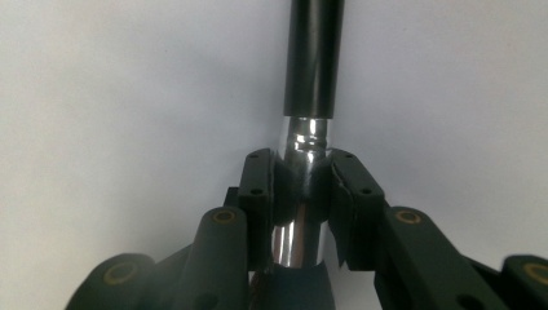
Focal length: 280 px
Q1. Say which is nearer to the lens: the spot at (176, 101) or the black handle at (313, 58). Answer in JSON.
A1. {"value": "black handle at (313, 58)"}

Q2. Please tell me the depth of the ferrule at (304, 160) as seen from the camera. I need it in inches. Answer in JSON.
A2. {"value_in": 3.0}

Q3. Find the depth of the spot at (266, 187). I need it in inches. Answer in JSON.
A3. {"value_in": 2.8}

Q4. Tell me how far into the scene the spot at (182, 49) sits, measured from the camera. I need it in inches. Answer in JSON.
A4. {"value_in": 3.9}

